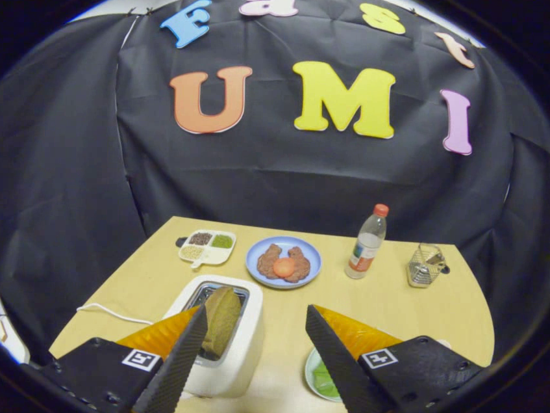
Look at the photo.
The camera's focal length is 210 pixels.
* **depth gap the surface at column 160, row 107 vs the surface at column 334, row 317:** 52.3 cm
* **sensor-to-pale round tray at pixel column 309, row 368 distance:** 25.3 cm
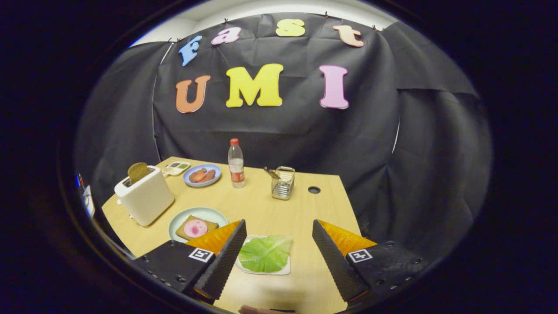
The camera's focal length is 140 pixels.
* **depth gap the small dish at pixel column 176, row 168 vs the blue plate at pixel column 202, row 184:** 10.4 cm
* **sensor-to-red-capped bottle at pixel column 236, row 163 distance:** 52.3 cm
